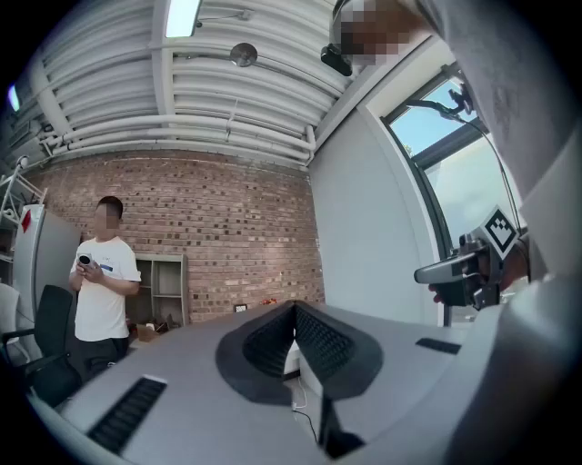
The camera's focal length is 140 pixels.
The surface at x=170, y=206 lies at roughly 1.06 m from the camera.
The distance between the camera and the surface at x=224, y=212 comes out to 1.29 m.
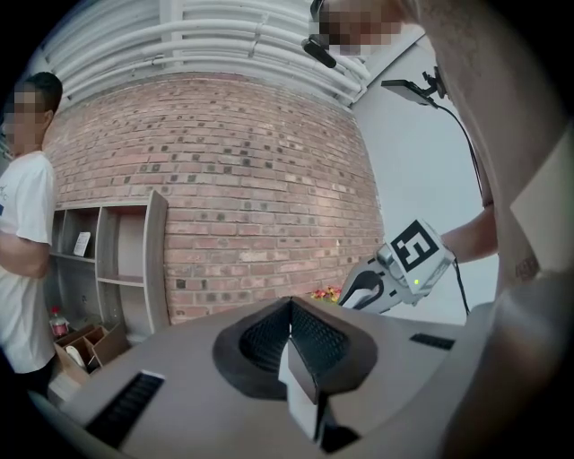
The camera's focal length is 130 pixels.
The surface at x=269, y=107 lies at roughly 0.76 m from the camera.
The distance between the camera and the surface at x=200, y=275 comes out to 0.50 m.
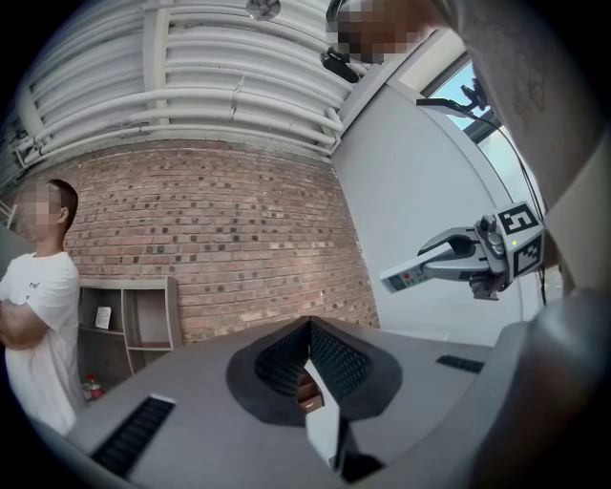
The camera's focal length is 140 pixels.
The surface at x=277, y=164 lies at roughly 1.24 m from the camera.
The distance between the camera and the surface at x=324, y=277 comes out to 1.03 m.
